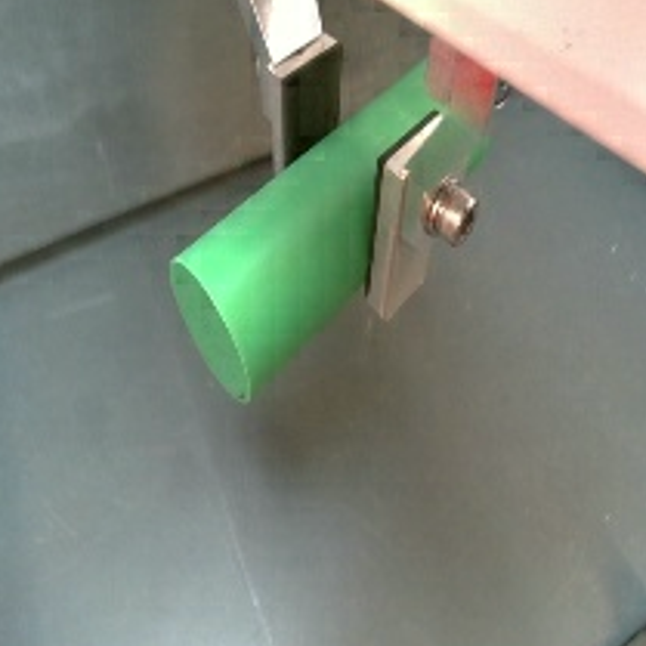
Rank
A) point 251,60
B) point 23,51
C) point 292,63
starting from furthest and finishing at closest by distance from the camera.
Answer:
point 251,60
point 23,51
point 292,63

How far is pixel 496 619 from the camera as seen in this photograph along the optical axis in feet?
0.49

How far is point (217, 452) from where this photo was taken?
0.579 feet

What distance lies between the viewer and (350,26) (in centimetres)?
25.0

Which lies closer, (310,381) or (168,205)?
(310,381)

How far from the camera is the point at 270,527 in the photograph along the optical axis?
0.537 feet

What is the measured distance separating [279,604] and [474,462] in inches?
3.08

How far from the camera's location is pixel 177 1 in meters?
0.22

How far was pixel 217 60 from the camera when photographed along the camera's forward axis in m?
0.23

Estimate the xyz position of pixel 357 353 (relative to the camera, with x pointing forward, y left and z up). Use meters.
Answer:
(0.197, -0.014, -0.009)

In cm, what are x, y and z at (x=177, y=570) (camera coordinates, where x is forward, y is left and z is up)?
(15.7, 4.8, -6.1)

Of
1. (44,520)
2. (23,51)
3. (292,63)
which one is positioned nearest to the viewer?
(292,63)

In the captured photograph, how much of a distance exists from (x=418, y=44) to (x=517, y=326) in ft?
0.44

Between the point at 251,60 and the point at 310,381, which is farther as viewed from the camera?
the point at 251,60

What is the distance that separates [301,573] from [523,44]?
0.13 metres

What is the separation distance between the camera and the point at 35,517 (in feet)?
0.54

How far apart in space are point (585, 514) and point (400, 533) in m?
0.07

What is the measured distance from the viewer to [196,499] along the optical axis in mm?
168

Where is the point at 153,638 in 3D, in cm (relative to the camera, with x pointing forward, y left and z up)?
(14.7, 5.3, -7.4)

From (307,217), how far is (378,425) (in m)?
0.08

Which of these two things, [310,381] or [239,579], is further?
[310,381]

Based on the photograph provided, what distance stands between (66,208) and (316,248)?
0.14 meters

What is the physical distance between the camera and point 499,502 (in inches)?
6.62
